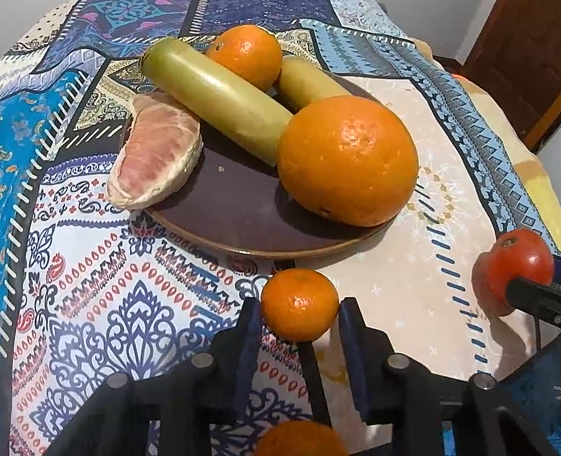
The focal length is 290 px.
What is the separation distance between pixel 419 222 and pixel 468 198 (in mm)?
64

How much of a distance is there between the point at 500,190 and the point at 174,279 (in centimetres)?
26.7

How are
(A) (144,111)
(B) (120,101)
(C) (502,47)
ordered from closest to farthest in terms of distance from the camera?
(A) (144,111) → (B) (120,101) → (C) (502,47)

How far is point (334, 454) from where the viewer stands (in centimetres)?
8.0

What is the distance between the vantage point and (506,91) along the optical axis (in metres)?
1.311

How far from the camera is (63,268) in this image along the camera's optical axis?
0.127 meters

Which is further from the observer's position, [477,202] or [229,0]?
[229,0]

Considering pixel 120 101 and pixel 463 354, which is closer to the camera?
pixel 463 354

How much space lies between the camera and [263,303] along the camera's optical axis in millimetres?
117

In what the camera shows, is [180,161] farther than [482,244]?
No

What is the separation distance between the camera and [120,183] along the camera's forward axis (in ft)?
0.381

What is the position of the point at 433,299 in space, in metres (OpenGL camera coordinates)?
(0.087, -0.041, -0.146)

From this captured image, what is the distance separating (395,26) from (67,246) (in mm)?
498

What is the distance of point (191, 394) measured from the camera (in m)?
0.062

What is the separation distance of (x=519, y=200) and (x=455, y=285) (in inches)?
5.55

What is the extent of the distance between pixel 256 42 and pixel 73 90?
0.572ft

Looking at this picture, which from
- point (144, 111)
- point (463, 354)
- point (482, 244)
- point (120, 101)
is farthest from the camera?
point (120, 101)

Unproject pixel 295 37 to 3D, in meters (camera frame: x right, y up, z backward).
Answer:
(0.014, 0.225, -0.290)

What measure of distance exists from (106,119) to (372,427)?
26.2cm

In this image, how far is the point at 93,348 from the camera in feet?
0.369

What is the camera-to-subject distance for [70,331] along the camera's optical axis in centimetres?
11.3

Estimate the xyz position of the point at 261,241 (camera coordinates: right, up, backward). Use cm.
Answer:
(-0.9, -0.6, -13.2)

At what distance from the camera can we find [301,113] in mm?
120
